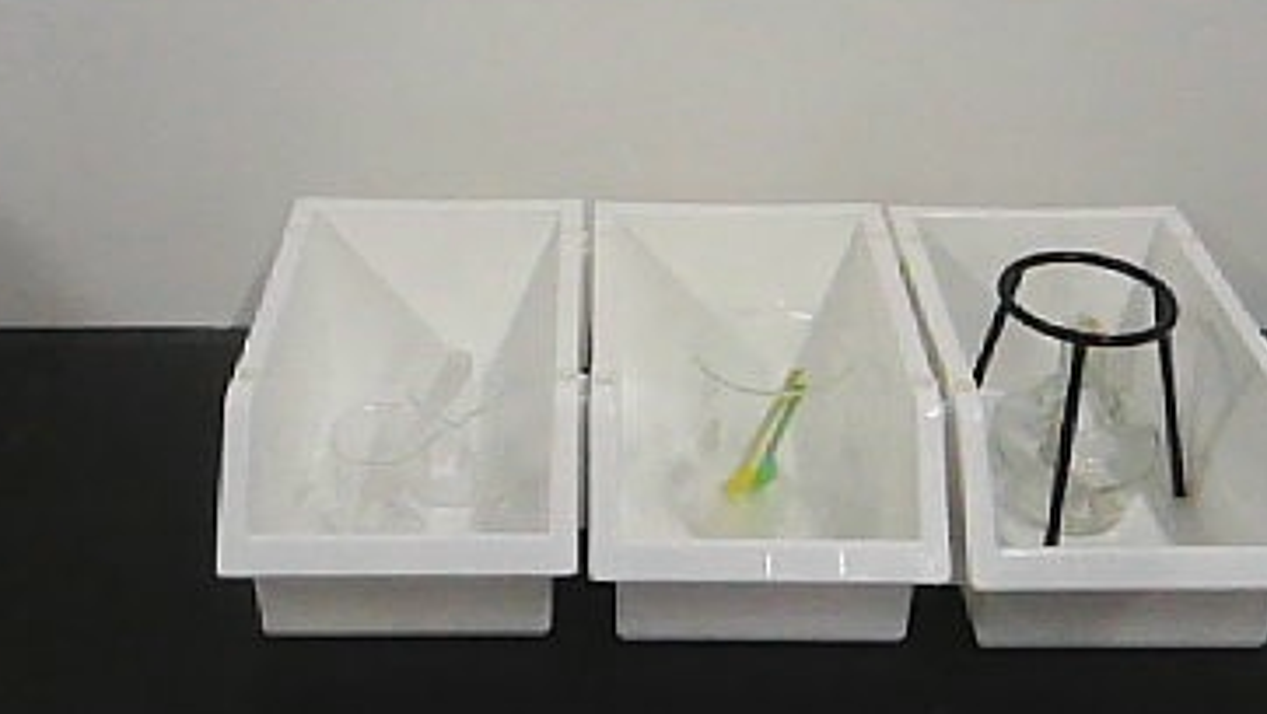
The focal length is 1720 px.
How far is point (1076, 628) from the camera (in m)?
0.766
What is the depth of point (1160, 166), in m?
0.972
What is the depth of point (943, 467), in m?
0.743
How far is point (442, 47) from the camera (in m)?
0.945
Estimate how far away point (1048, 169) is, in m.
0.969
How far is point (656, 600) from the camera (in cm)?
75.7
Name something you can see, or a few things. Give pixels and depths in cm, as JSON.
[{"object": "black metal tripod stand", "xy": [1009, 274], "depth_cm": 90.9}, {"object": "glass beaker in middle bin", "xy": [764, 376], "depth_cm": 92.9}, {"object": "green plastic spatula", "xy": [768, 474], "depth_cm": 84.7}, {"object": "glassware in left bin", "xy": [435, 463], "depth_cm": 87.9}, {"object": "glass alcohol burner", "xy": [1030, 365], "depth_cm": 93.9}]
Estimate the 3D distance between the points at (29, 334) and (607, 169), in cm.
35.7
